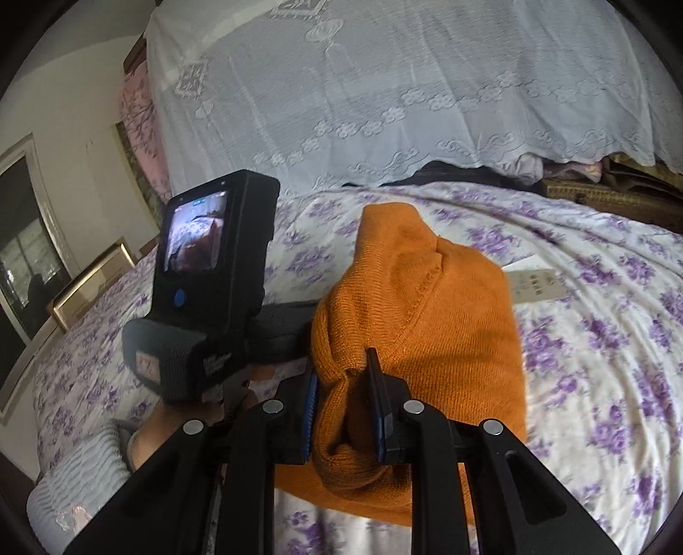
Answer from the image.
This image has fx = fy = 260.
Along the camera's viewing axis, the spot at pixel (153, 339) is 10.0cm out.
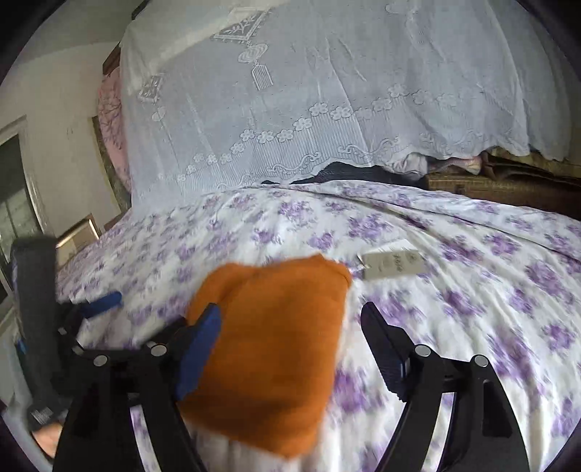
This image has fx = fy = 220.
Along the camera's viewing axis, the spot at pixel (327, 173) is 60.3cm out.
